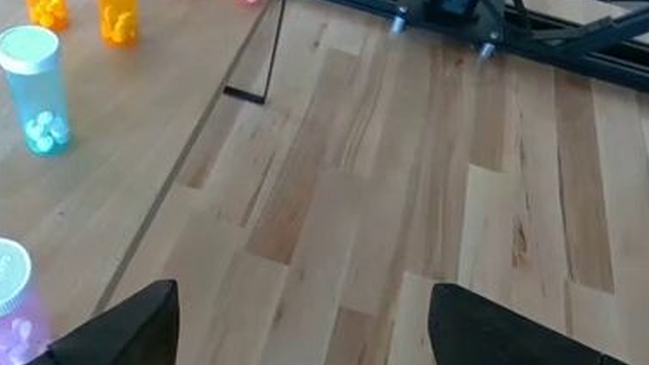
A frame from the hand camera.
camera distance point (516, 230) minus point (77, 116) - 8.7 in.
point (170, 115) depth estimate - 12.3 in.
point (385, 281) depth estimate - 17.8 in.
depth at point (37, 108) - 10.1 in.
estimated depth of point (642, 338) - 18.6 in.
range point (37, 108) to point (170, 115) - 3.0 in.
